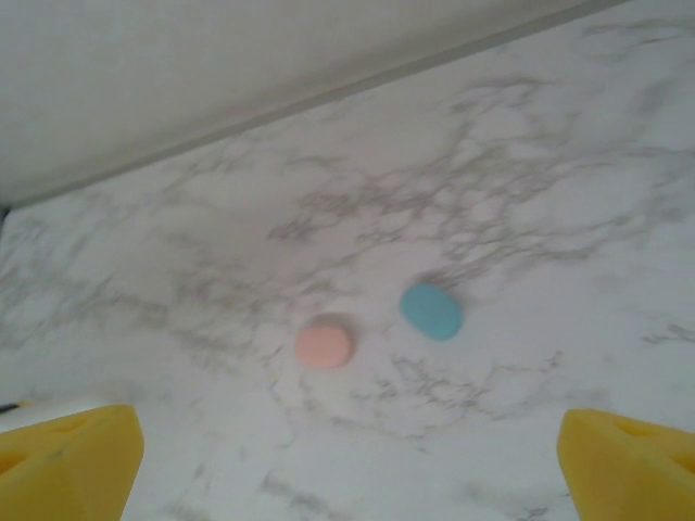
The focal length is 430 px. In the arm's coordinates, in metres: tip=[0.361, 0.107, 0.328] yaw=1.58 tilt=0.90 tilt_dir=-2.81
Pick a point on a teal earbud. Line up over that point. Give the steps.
Teal earbud: pixel (432, 310)
Going straight down, the gripper lands at: (488, 432)
Offset right in the picture ≈ -0.035 m
Offset up in the picture ≈ 0.103 m
Picture right, in the arm's axes = (cos(yaw), sin(yaw)) = (cos(1.58), sin(1.58)) = (-0.009, 1.000)
Picture up, in the arm's axes = (-sin(yaw), cos(yaw)) = (-1.000, -0.009)
Move = offset right × picture right + offset up × picture up = -0.035 × (-0.009, 1.000) + 0.103 × (-1.000, -0.009) = (-0.103, -0.036) m
New position = tip + move = (0.361, 0.107) + (-0.103, -0.036) = (0.258, 0.071) m
Distance to move = √((-0.103)² + (-0.036)²) = 0.109 m
Lined up before moving (within 0.02 m)? 0.109 ≥ 0.02, so no
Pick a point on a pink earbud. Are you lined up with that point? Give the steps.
Pink earbud: pixel (324, 345)
Going straight down, the gripper lands at: (488, 432)
Offset right in the picture ≈ -0.143 m
Offset up in the picture ≈ 0.079 m
Picture right, in the arm's axes = (cos(yaw), sin(yaw)) = (cos(1.58), sin(1.58)) = (-0.009, 1.000)
Picture up, in the arm's axes = (-sin(yaw), cos(yaw)) = (-1.000, -0.009)
Move = offset right × picture right + offset up × picture up = -0.143 × (-0.009, 1.000) + 0.079 × (-1.000, -0.009) = (-0.078, -0.144) m
New position = tip + move = (0.361, 0.107) + (-0.078, -0.144) = (0.283, -0.037) m
Distance to move = √((-0.078)² + (-0.144)²) = 0.164 m
Lined up (within 0.02 m)? 0.164 ≥ 0.02, so no
